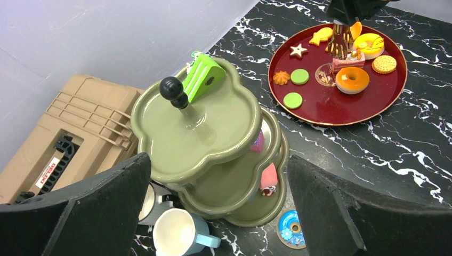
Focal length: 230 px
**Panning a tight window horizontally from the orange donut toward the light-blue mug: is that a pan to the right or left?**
left

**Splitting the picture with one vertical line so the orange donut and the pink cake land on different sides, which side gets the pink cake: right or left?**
left

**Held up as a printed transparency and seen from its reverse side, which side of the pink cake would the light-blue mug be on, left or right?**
right

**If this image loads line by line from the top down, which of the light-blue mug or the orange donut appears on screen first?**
the orange donut

